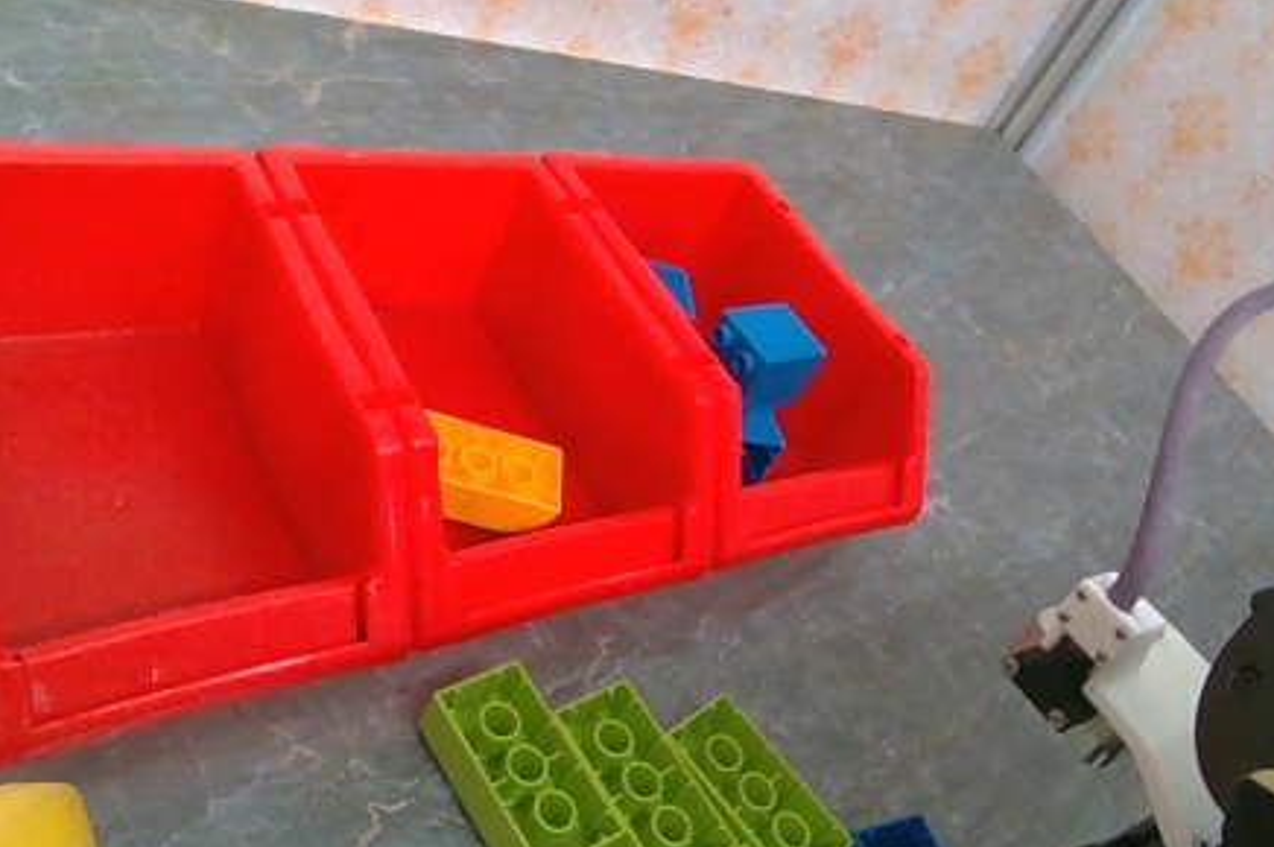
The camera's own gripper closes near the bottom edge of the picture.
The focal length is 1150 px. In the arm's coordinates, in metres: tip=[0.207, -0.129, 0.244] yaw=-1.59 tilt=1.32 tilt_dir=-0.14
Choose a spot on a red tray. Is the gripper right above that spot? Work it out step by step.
Red tray: pixel (156, 658)
Going straight down, the gripper lands: below the picture
Error right in the picture ≈ -0.053 m
Error up in the picture ≈ 0.132 m
Picture right, in the arm's axes = (cos(yaw), sin(yaw)) = (cos(-1.59), sin(-1.59)) = (-0.019, -1.000)
Picture up, in the arm's axes = (-sin(yaw), cos(yaw)) = (1.000, -0.019)
Move = error right × picture right + error up × picture up = -0.053 × (-0.019, -1.000) + 0.132 × (1.000, -0.019) = (0.133, 0.050) m
New position = tip + move = (0.207, -0.129) + (0.133, 0.050) = (0.340, -0.079) m
Distance to move = √(0.133² + 0.050²) = 0.142 m
Lined up (within 0.02 m)? 0.142 ≥ 0.02, so no
